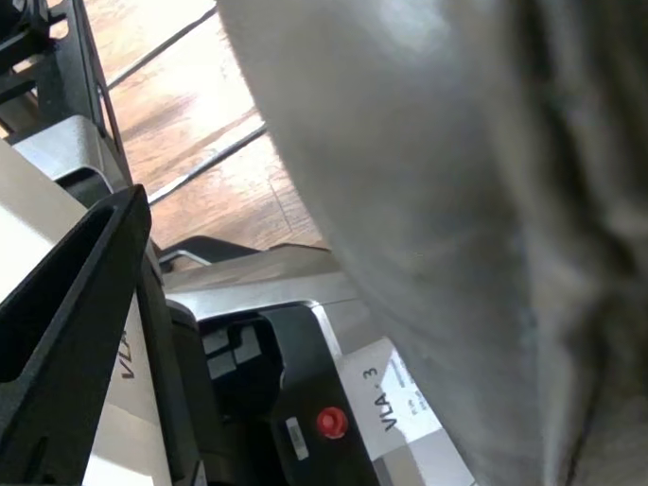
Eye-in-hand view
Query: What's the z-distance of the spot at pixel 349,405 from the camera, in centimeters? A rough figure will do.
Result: 53 centimeters.
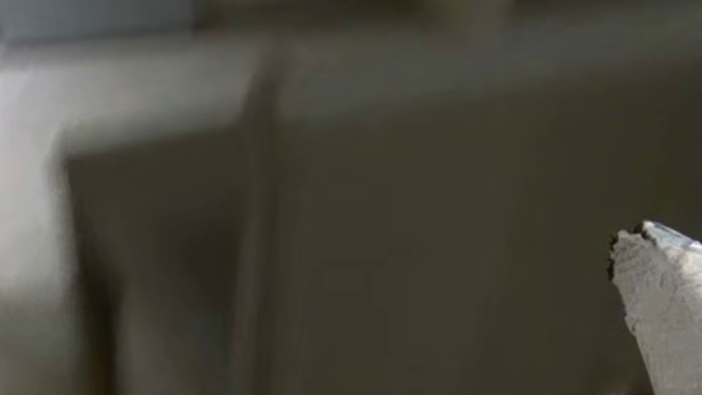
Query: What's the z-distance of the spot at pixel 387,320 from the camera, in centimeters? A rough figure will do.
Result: 36 centimeters.
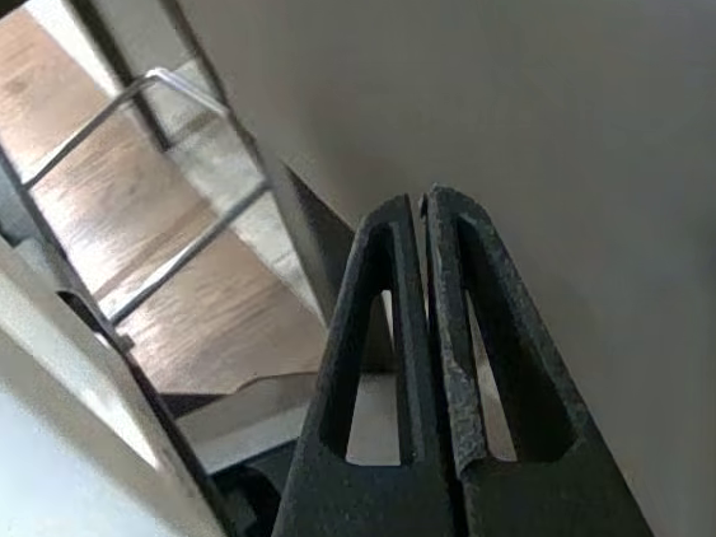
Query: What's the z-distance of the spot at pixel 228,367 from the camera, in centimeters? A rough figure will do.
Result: 106 centimeters.
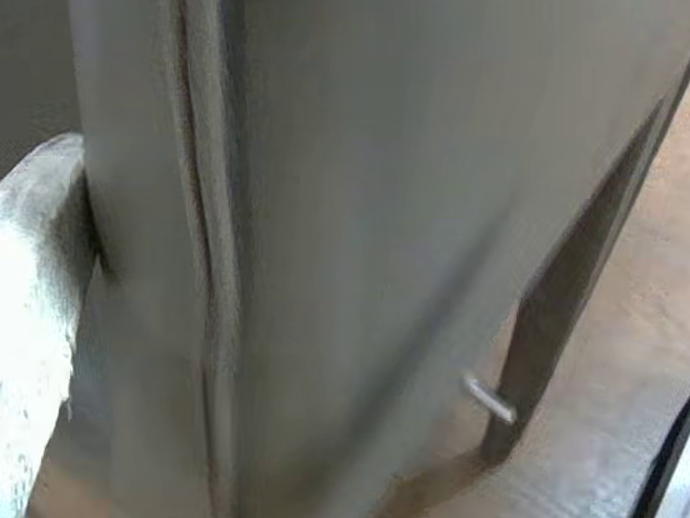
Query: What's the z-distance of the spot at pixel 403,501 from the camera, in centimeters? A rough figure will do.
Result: 80 centimeters.
